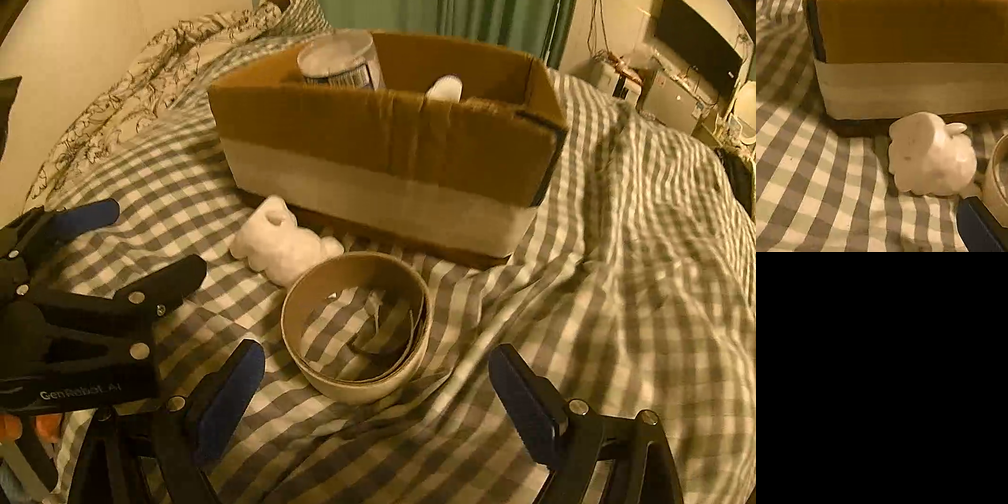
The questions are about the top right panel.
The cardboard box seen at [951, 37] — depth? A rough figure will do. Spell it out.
fourteen centimetres

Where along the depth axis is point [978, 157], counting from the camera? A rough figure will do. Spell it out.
twenty-one centimetres

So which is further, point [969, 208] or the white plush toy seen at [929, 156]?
the white plush toy seen at [929, 156]

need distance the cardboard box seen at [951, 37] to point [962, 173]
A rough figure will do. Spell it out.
eight centimetres

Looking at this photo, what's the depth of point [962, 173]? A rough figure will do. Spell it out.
seventeen centimetres

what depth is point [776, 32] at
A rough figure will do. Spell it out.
twenty-five centimetres

